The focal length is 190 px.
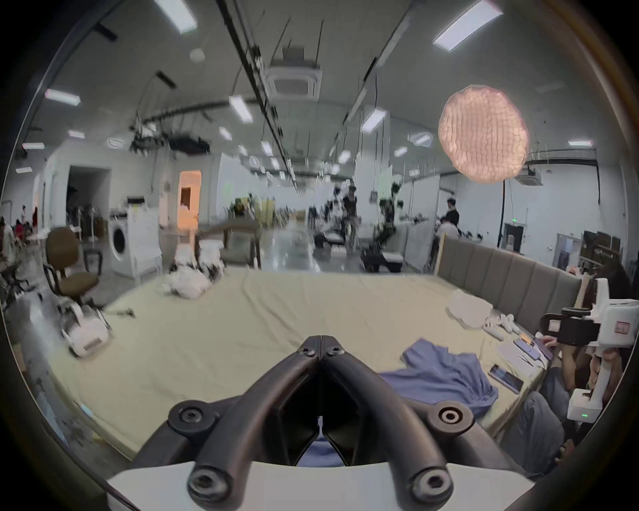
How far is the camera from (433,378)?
15.50 inches

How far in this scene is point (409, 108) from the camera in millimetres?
4773

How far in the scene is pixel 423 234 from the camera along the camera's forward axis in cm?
303.5

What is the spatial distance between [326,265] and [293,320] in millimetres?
2617

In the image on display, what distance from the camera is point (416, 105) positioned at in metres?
4.426

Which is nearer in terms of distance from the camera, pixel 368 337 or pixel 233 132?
pixel 368 337

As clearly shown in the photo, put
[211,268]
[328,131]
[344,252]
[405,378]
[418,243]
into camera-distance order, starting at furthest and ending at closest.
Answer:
[328,131] > [344,252] > [418,243] > [211,268] > [405,378]

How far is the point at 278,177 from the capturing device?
7.379 meters

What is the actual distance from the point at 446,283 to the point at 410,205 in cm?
279.9

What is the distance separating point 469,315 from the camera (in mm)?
663

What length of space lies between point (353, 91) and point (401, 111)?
79.07 inches

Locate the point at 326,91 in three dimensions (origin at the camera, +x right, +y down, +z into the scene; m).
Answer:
(0.219, -5.297, 4.574)

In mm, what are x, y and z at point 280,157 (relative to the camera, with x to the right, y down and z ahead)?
(-1667, -4163, 7172)

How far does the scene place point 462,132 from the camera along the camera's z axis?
1051mm

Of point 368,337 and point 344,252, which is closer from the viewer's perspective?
point 368,337

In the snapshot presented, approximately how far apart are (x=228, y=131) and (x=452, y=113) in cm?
779.3

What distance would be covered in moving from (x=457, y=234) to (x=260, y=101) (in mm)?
5355

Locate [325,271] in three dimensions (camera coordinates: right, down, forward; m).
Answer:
(0.091, 0.249, 2.970)

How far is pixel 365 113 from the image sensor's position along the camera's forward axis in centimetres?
543.8

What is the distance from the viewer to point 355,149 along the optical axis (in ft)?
22.315

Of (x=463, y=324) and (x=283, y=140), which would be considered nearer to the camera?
(x=463, y=324)

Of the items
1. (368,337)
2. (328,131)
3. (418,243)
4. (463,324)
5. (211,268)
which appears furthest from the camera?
(328,131)

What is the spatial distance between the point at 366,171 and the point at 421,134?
3359mm
